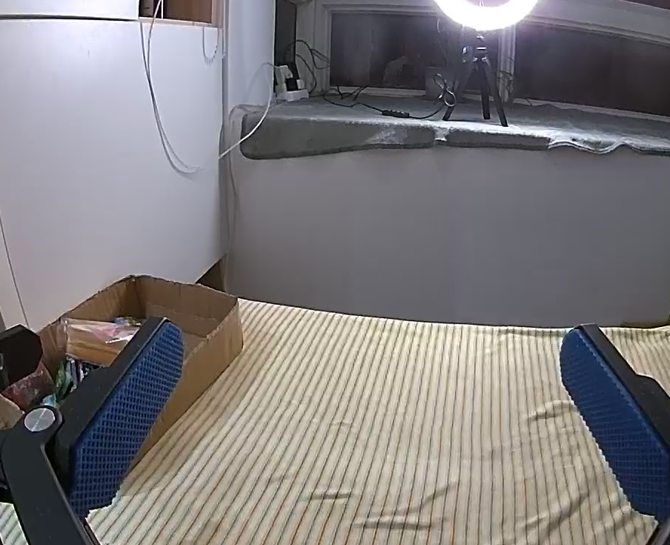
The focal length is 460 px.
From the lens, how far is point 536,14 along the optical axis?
130.5 centimetres

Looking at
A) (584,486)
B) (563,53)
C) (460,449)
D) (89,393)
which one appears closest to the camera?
(89,393)

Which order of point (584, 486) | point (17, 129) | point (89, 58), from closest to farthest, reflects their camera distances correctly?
point (584, 486)
point (17, 129)
point (89, 58)

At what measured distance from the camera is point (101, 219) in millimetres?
616

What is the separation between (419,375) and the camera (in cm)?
47.3

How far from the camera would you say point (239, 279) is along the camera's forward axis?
111.0cm

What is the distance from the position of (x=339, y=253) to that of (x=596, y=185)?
1.905 ft

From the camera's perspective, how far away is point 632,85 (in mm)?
1337

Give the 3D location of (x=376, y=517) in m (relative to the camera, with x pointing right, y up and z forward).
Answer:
(0.028, -0.189, 0.312)

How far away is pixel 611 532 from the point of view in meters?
0.264

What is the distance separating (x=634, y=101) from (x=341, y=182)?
125.7cm

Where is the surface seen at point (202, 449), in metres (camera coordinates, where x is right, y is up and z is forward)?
(-0.116, -0.159, 0.371)

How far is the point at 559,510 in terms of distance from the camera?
29.5 centimetres

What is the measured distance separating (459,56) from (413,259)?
89.3cm

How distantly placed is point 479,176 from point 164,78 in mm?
635

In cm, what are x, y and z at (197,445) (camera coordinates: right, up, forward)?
(-12.2, -15.7, 37.6)

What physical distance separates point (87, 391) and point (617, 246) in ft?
3.423

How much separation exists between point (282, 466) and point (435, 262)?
2.289 ft

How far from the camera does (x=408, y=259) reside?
3.250ft

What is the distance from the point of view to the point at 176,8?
82.9cm

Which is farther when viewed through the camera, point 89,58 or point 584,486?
point 89,58

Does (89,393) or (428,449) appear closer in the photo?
(89,393)
